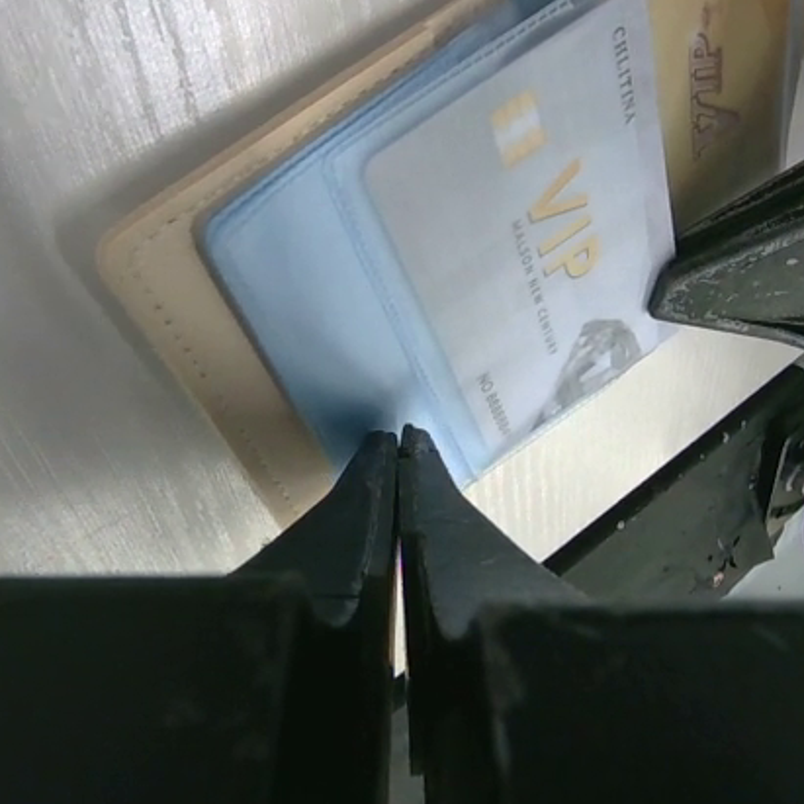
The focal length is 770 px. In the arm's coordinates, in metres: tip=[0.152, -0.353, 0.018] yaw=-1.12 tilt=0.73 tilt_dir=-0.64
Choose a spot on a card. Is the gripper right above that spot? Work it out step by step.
Card: at (525, 202)
Going straight down, the gripper lands at: (383, 435)
Error right in the picture: about 0.027 m
Error up in the picture: about 0.045 m
Picture right, in the arm's axes = (cos(yaw), sin(yaw)) = (cos(-1.12), sin(-1.12)) = (0.436, -0.900)
Picture up, in the arm's axes = (-sin(yaw), cos(yaw)) = (0.900, 0.436)
Move = error right * picture right + error up * picture up = 0.027 * (0.436, -0.900) + 0.045 * (0.900, 0.436) = (0.052, -0.005) m
New position = tip + move = (0.152, -0.353) + (0.052, -0.005) = (0.204, -0.358) m
Length of the move = sqrt(0.052^2 + (-0.005)^2) = 0.052 m
Lined up (within 0.02 m)? 0.052 >= 0.02, so no
